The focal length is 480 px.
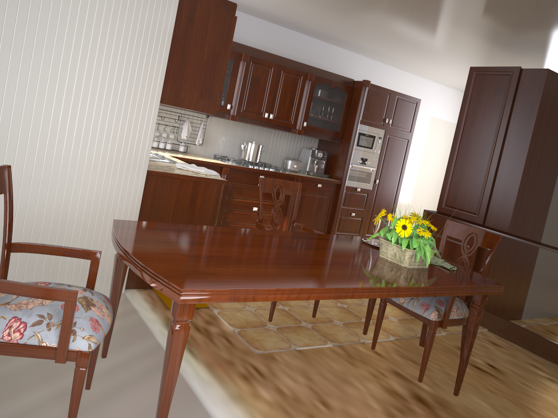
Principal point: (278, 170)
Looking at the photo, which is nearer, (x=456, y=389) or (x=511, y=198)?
(x=456, y=389)

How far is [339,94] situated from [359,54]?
3.07 ft

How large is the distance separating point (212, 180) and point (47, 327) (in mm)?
2104

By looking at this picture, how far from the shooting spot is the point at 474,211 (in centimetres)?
430

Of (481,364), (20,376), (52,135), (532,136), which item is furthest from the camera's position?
(532,136)

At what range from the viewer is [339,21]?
15.9ft

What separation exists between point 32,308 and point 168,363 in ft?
1.38

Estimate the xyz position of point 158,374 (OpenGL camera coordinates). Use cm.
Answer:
(-57, -97, -228)

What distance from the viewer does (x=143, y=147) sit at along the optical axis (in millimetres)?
3016

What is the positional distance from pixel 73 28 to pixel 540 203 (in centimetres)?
393

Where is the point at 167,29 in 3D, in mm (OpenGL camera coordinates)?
(-692, 871, -2977)

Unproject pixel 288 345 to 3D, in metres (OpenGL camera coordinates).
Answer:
(0.06, -1.04, -2.87)

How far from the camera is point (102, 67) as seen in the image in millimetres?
2584

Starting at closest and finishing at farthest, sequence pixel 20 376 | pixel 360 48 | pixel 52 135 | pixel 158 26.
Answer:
1. pixel 20 376
2. pixel 52 135
3. pixel 158 26
4. pixel 360 48

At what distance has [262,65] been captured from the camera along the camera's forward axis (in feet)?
16.5

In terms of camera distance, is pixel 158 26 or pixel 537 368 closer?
pixel 158 26

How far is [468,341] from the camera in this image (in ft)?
7.22

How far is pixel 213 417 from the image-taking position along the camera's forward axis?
6.69ft

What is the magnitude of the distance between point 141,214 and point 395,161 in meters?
3.87

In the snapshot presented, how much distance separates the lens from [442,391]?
271 cm

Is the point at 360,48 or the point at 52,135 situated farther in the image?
the point at 360,48

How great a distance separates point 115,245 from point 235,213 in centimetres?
337

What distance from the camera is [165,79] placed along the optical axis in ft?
10.3
